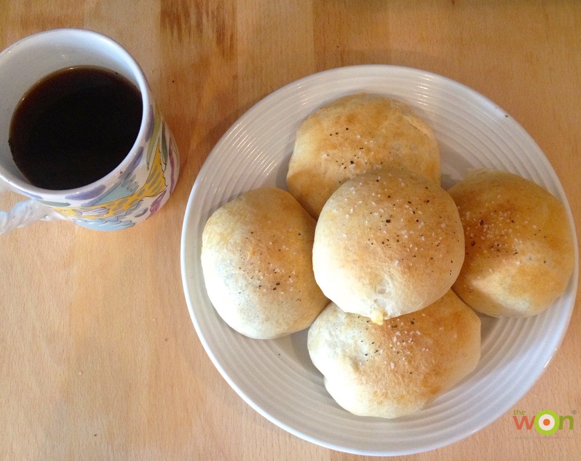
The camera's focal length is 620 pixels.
[request] How long is the baked dinner roll located at x=394, y=355 physically (inches)? Use a full sentence.
[reply] The true length of the baked dinner roll located at x=394, y=355, not its pixel size, is 3.6 inches.
[request] I'd like to know the width of the black coffee located at x=75, y=126. [inches] Use a full sentence.
[reply] The black coffee located at x=75, y=126 has a width of 3.1 inches.
